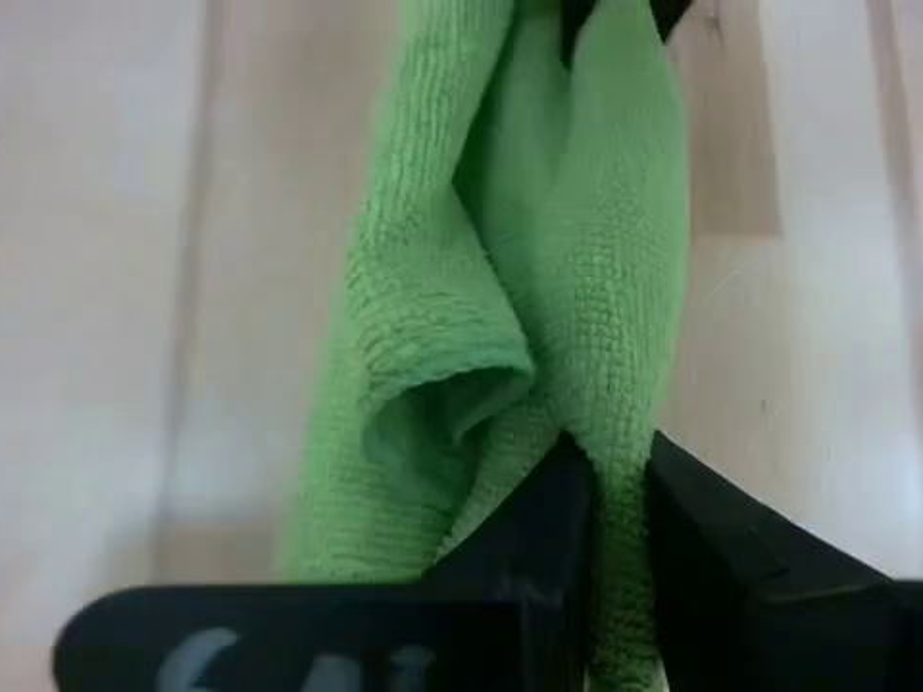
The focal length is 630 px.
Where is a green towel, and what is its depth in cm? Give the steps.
Pixel: (508, 304)
Endpoints: (333, 325), (672, 348)
Size in the image = sqrt((672 - 333)**2 + (348 - 325)**2) = 340 px
Physical size ~ 5.7 cm
Depth = focal length * physical size / size in the image = 630 * 5.7 / 340 = 10.6 cm
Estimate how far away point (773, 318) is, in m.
0.144
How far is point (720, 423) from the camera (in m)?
0.137
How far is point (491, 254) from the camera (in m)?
0.120
